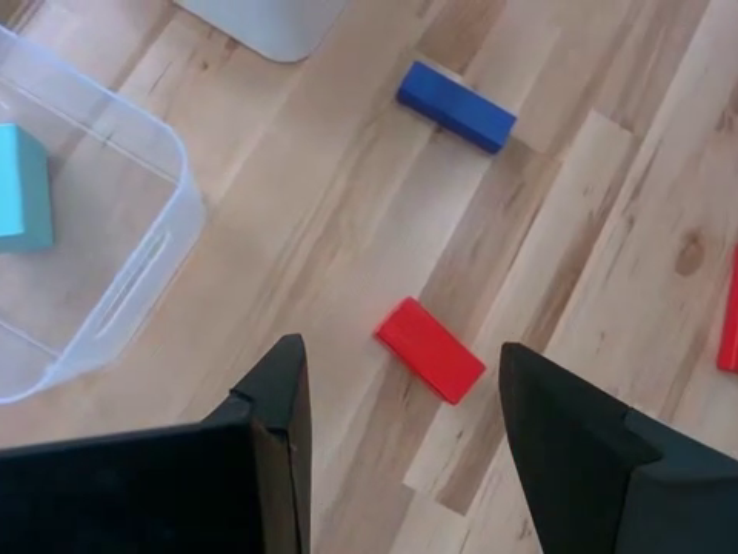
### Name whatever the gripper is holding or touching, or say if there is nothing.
Nothing

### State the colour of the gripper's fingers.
The gripper's fingers are black.

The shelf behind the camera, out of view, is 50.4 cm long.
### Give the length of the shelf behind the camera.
50.4 cm

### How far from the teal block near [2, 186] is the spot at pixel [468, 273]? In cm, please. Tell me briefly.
Just about 26.0 centimeters.

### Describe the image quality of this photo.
The photo is evenly lit but slightly soft and blurry.

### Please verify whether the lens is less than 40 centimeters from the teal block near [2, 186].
Yes

